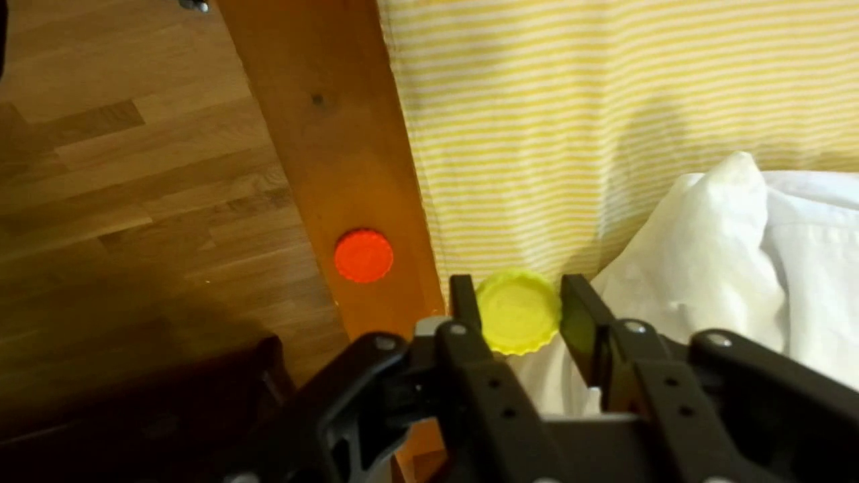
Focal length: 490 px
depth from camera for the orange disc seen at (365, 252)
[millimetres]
271 mm
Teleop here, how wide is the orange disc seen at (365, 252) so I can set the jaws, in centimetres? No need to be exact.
3 cm
